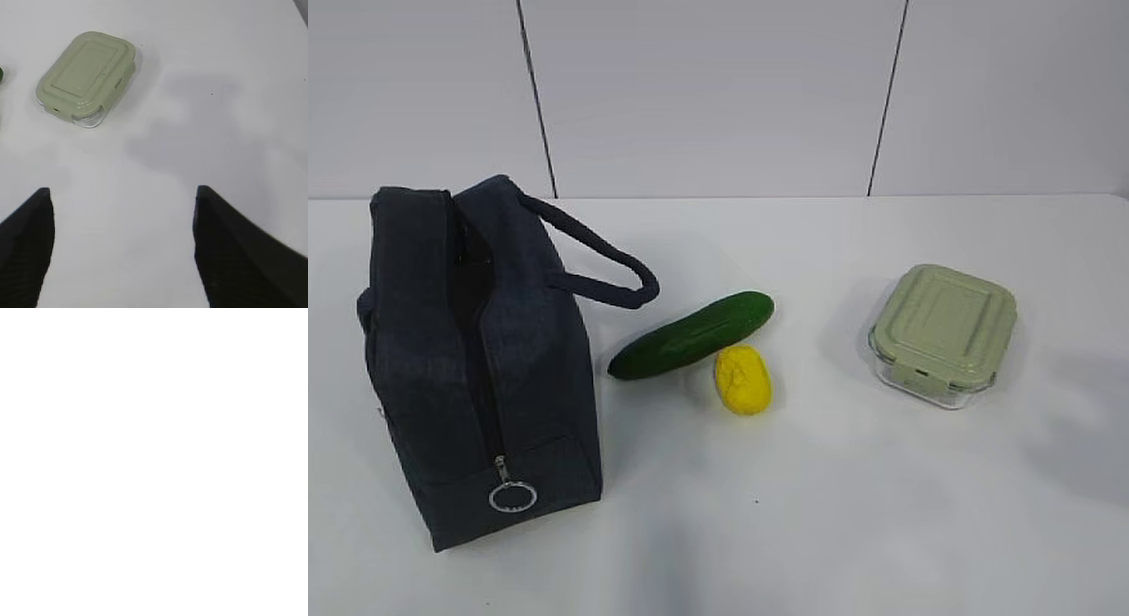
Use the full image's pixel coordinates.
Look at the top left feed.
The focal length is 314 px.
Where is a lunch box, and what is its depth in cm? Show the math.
Position in the image: (86, 77)
Edge pixels: (57, 116), (122, 38)
Size in pixels = sqrt((122 - 57)^2 + (116 - 38)^2) = 102 px
Real size ≈ 14.3 cm
Distance = focal length * real size / size in pixels = 314 * 14.3 / 102 = 44.0 cm
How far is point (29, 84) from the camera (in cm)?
50.8
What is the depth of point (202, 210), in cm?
10.4
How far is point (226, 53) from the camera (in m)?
0.478
